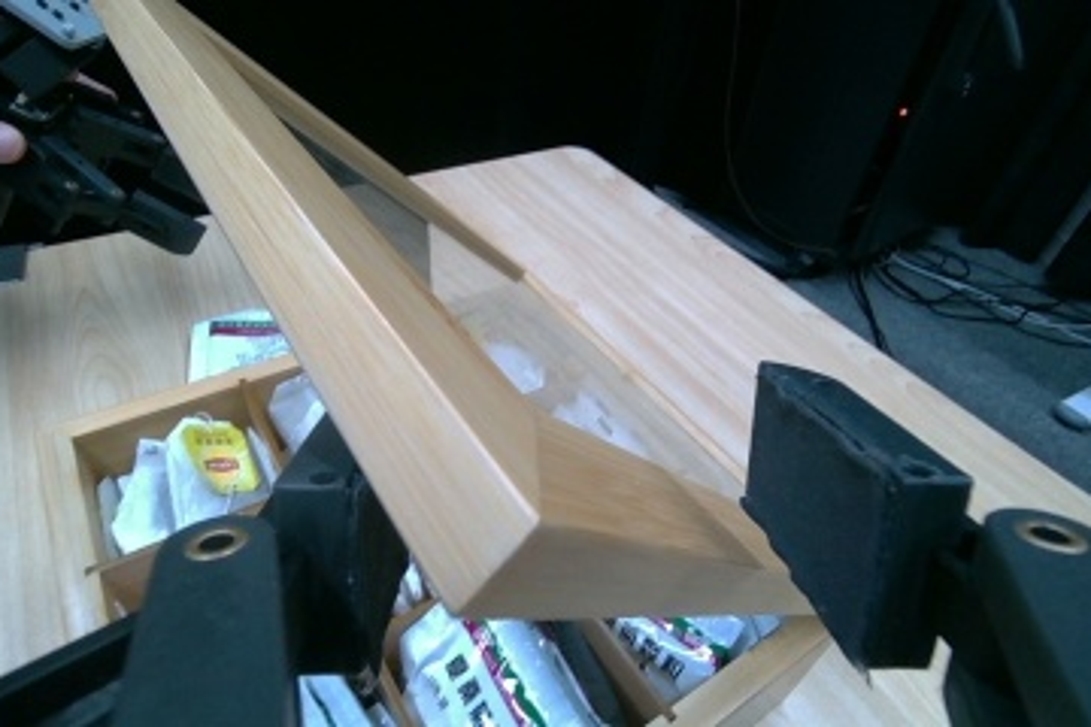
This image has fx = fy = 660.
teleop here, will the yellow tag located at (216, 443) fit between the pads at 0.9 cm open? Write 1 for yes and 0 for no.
0

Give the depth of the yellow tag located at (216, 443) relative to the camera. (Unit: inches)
About 10.8 in.

